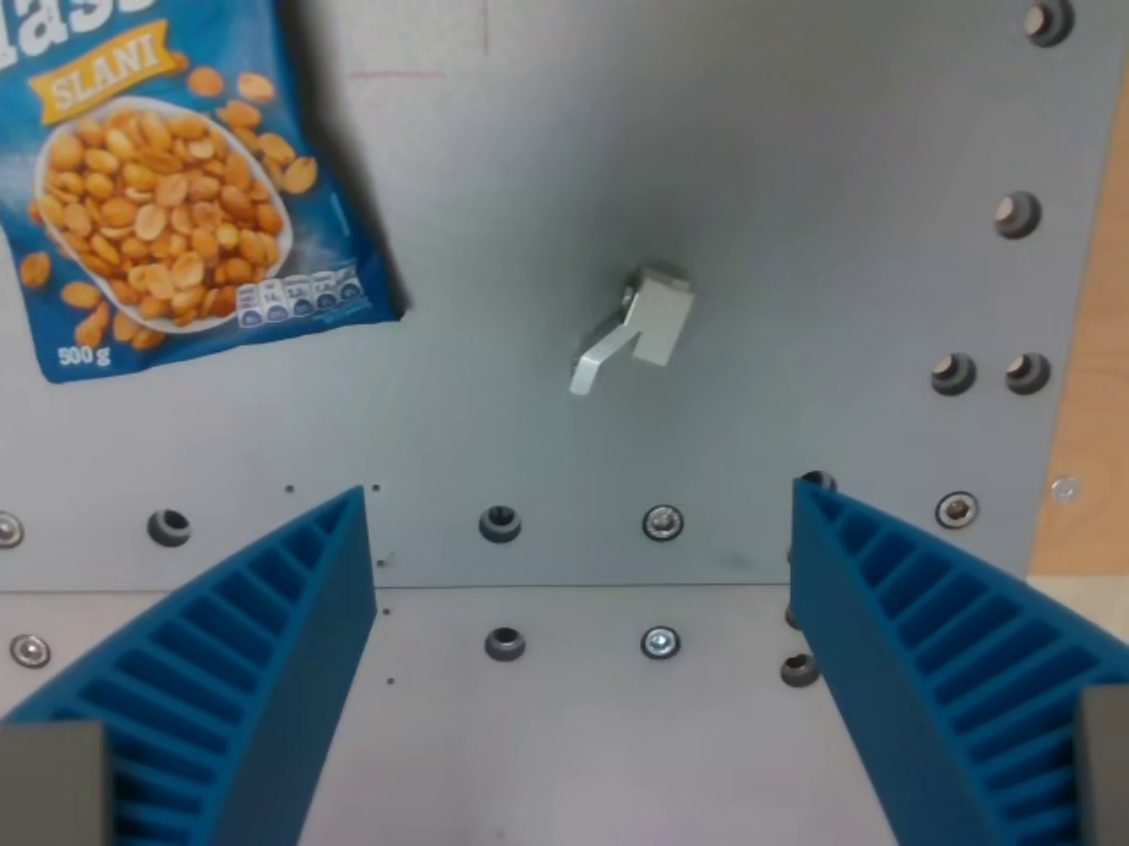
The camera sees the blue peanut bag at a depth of 14.7 in.
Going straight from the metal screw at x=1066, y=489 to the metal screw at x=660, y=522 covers 6.8 in.
